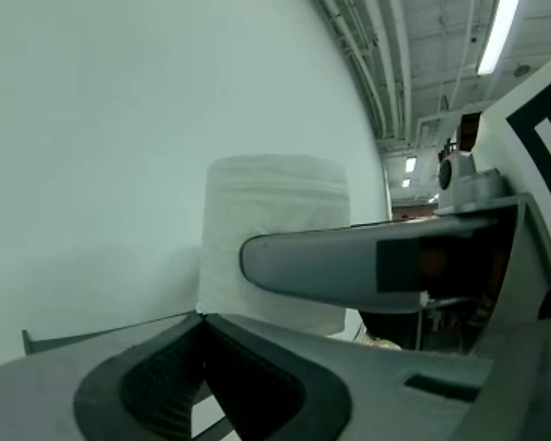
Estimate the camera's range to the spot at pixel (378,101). 2.368 m
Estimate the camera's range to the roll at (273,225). 0.114 m
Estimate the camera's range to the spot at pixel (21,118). 0.081 m
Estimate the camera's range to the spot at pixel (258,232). 0.114 m
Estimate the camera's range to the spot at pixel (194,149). 0.236 m
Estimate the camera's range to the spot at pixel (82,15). 0.108 m
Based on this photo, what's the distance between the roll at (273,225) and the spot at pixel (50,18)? 0.245 m
